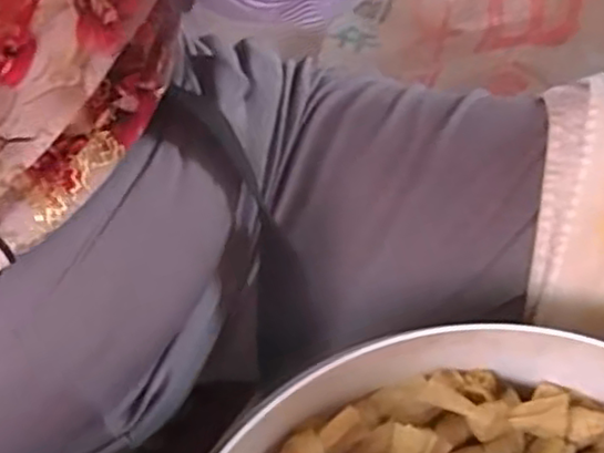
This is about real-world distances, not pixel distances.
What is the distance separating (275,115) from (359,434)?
0.542 feet

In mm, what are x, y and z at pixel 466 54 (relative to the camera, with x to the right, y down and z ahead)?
(147, -150, 657)

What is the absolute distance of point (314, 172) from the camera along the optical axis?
0.363 m

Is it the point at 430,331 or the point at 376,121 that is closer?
the point at 430,331

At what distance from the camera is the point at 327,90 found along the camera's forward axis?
1.311 feet

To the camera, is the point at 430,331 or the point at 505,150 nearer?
the point at 430,331

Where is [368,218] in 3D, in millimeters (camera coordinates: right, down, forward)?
(33, -3, 359)

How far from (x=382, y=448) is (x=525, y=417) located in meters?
0.075

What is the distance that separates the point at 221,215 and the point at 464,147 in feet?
0.440

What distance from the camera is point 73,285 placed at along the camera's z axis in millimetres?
252

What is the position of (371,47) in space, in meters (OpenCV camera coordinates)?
(0.068, -0.169, 0.713)

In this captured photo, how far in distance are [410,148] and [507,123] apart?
52 millimetres

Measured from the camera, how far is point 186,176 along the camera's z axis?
0.956ft

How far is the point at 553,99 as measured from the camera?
37.3 centimetres

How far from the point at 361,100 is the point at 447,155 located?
0.056 meters

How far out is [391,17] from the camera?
727mm

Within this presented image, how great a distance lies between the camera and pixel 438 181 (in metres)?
0.359

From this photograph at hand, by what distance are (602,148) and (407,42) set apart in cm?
39.1

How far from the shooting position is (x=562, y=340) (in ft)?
1.043

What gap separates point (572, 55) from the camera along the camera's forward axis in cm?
59.3
